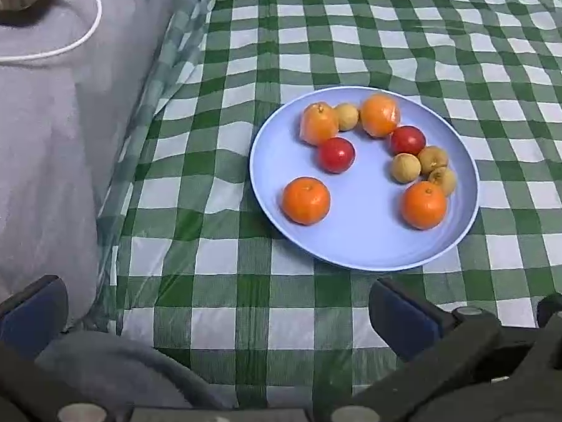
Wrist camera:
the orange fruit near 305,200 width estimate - 1.5 inches.
